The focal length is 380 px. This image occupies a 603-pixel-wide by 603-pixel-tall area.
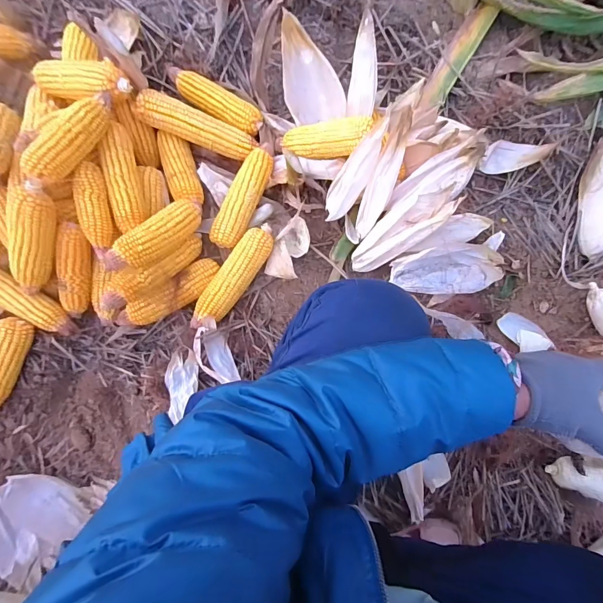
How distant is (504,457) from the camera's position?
660 mm

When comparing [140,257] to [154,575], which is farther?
[140,257]

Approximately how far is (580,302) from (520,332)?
13.2cm

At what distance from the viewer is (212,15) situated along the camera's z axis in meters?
0.825

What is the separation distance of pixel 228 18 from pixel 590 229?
2.668 ft

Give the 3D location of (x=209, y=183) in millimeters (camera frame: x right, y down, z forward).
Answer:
(-167, -216, 764)

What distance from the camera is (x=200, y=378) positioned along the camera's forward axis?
2.297 ft

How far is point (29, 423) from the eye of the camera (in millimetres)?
734

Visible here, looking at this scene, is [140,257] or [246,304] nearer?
[140,257]

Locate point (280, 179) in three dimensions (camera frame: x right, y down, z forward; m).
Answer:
(-0.034, -0.233, 0.779)

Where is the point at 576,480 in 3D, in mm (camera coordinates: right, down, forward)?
(499, 325, 609)

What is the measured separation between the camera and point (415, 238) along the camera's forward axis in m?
0.675

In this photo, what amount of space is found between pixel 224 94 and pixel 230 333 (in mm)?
454

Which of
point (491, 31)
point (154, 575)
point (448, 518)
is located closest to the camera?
point (154, 575)

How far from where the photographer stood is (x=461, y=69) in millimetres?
751

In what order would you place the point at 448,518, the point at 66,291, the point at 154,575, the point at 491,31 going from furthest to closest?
the point at 491,31, the point at 66,291, the point at 448,518, the point at 154,575

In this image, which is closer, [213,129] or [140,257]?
[140,257]

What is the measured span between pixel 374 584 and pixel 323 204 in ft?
2.229

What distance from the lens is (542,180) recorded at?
75.2 cm

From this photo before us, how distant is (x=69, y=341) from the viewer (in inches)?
28.88

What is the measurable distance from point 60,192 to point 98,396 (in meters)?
0.350

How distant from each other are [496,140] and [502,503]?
0.710m

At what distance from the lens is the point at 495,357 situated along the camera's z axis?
0.285 metres
